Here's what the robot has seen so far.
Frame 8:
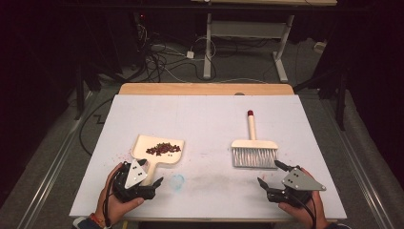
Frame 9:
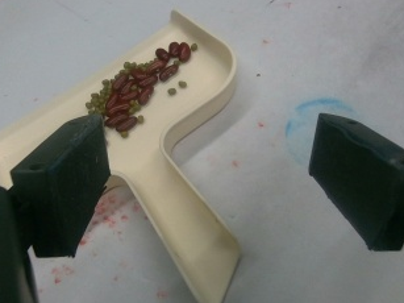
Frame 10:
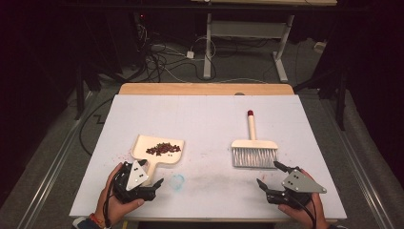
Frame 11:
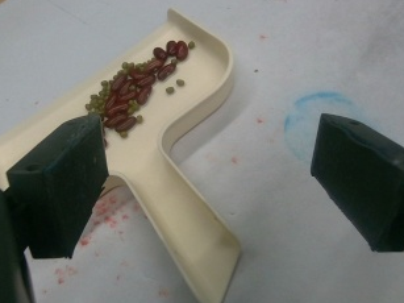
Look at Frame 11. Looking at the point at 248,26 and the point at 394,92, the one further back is the point at 248,26.
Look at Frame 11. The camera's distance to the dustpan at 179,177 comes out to 15.8 centimetres.
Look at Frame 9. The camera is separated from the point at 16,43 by 26.8 centimetres.
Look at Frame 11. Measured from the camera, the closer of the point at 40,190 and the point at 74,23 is the point at 40,190.
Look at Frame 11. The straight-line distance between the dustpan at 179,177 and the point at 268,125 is 5.8 centimetres.
